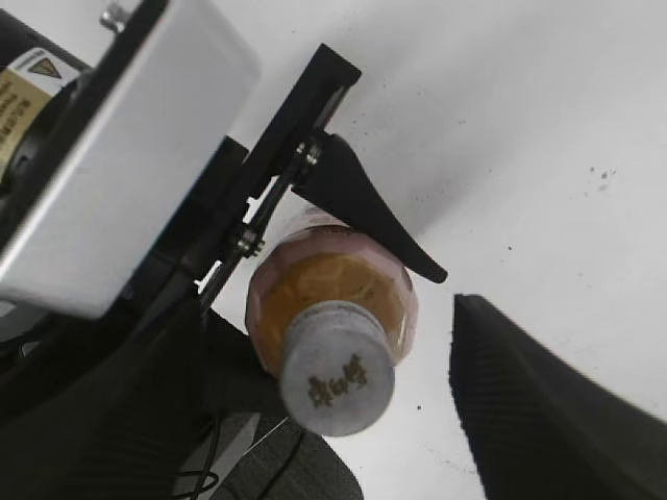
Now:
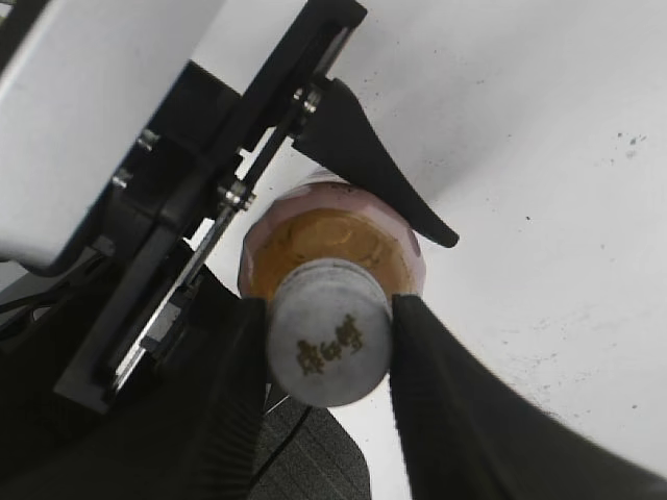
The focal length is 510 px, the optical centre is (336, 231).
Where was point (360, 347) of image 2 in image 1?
[364, 383]
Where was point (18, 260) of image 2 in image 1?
[70, 315]
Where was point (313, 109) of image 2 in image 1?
[314, 161]
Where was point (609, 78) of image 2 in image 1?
[580, 118]
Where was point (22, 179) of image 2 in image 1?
[81, 246]
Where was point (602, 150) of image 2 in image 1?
[577, 184]
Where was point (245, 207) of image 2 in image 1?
[255, 253]
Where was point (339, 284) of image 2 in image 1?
[347, 326]
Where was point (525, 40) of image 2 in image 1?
[502, 83]
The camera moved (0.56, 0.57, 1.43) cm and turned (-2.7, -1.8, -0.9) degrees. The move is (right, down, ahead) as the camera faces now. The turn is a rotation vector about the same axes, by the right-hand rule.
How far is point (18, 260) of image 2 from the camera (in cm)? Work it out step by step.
Match in image 1: (70, 315)
Lens distortion: small
Without the rotation = (70, 315) rotated by (2.7, 1.8, 0.9) degrees = (91, 285)
Parallax in x = 91 - 18 = 73 px
Pixels from centre = 91 - 336 = -245 px
Depth = (focal length * move right - pixels from centre * move ahead) / parallax = (510 * 0.56 - (-245) * 1.43) / 73 = (285.6 - (-350.35)) / 73 = 635.95 / 73 = 8.7 cm
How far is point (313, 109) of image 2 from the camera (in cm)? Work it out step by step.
Match in image 1: (314, 161)
Lens distortion: small
Without the rotation = (314, 161) rotated by (2.7, 1.8, 0.9) degrees = (331, 136)
Parallax in y = 136 - 109 = 27 px
Pixels from centre = 136 - 231 = -95 px
Depth = (focal length * move down - pixels from centre * move ahead) / parallax = (510 * 0.57 - (-95) * 1.43) / 27 = (290.7 - (-135.85)) / 27 = 426.55 / 27 = 15.8 cm
